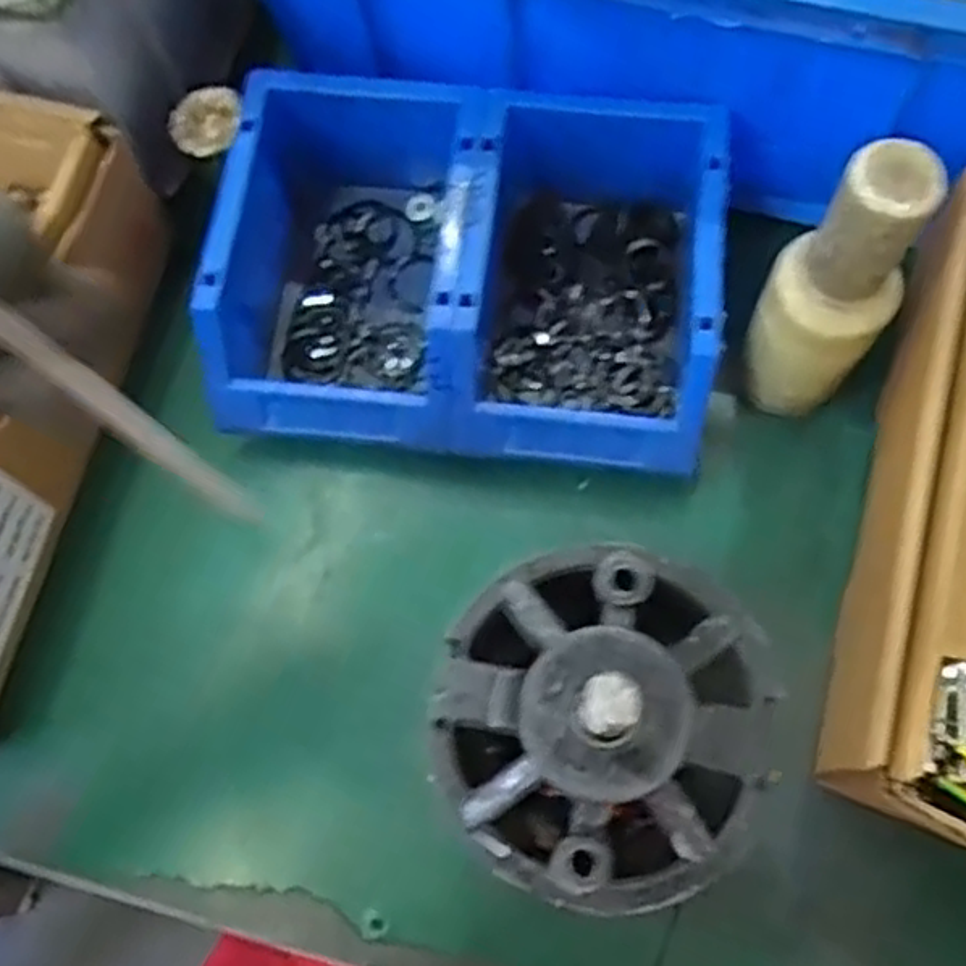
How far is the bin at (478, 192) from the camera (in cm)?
45.4
